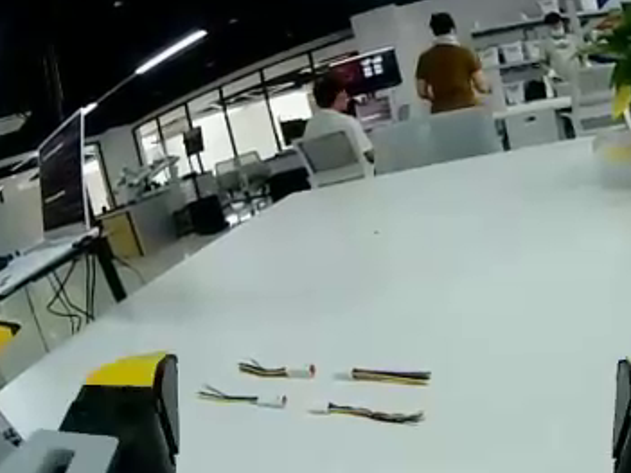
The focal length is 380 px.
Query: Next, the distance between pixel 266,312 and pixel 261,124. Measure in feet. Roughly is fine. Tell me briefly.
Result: Best guess: 18 ft.
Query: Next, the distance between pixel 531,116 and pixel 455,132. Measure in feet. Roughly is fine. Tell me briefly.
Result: 6 ft or so.
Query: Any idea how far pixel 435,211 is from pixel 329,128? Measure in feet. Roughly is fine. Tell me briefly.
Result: approx 6 ft
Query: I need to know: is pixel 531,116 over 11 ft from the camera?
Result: No.
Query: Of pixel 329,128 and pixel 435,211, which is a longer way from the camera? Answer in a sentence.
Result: Pixel 329,128 lies farther out.
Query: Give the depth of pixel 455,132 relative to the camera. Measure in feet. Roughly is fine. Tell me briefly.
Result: Roughly 4 ft.
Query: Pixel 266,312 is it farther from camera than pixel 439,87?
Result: No.
